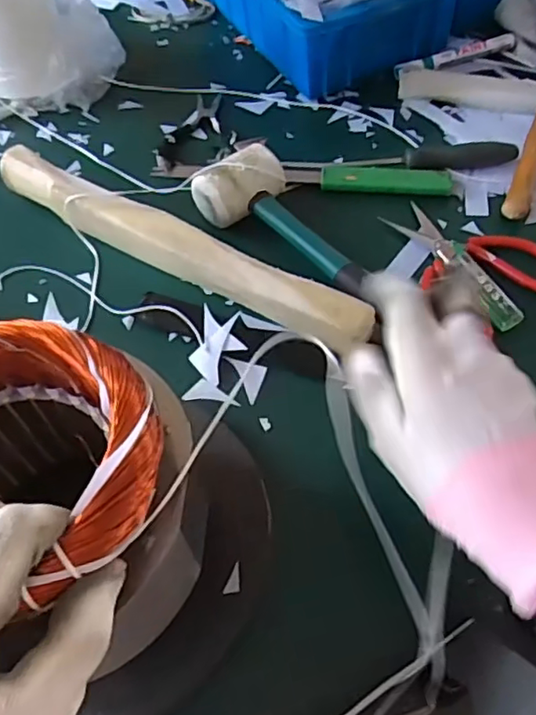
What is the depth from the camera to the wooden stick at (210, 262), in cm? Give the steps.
Edges: (0, 165), (370, 337)
Actual span parallel to the image plane ≈ 32.0 cm
Span in the image = √((370 - 0)² + (337 - 165)²) = 408 px
Focal length ≈ 590 px
Depth = focal length · actual span / span in the image = 590 · 32.0 / 408 = 46.3 cm
